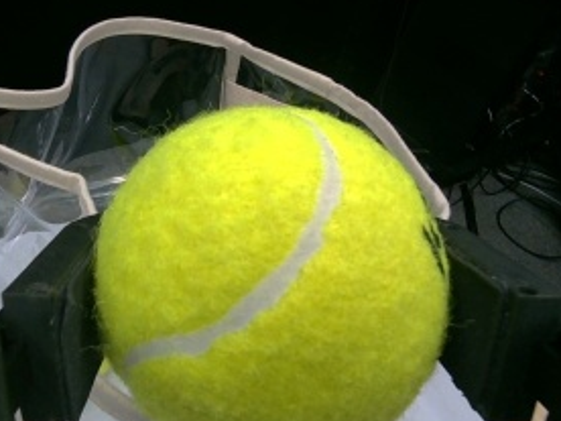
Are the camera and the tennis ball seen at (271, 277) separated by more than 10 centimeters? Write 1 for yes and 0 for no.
0
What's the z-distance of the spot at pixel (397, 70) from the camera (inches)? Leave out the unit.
54.2
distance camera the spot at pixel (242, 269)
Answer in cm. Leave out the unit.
6.2
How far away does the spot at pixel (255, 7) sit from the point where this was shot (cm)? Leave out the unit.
109.5
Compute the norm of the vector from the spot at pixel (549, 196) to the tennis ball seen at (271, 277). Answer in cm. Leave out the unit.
195.6
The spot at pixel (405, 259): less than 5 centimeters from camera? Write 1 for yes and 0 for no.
0
